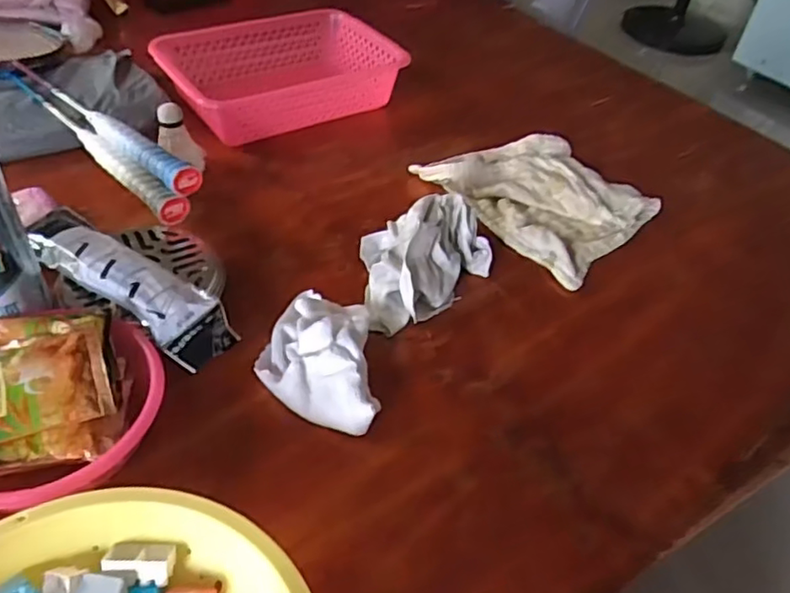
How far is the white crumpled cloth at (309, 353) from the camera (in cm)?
54.3
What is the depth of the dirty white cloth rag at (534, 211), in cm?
75.5
